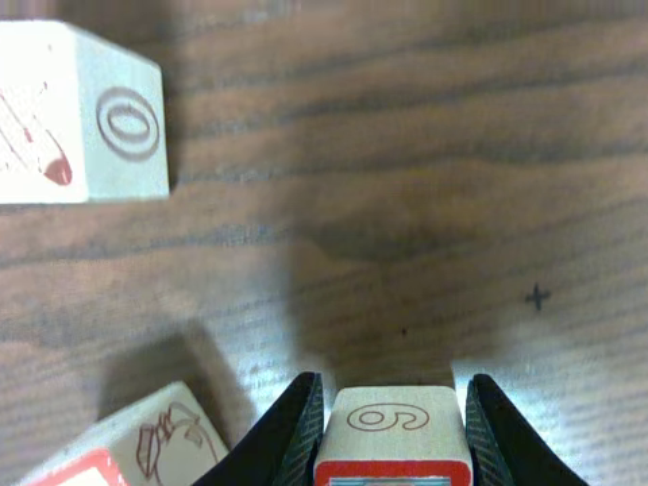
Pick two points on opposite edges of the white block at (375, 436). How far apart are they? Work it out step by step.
Physical size ≈ 2.6 cm
Edge pixels: (326, 436), (463, 436)
Size in the image = 463 − 326 = 137 px
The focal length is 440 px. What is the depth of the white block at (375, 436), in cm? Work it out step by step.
Distance from the camera = focal length × physical size ÷ size in the image = 440 × 2.6 ÷ 137 = 8.4 cm
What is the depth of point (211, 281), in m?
0.109
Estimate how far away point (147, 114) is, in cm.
9.5
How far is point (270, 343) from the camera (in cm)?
11.0
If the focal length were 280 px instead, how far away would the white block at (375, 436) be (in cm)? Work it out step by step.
Distance from the camera = focal length × physical size ÷ size in the image = 280 × 2.6 ÷ 137 = 5.3 cm
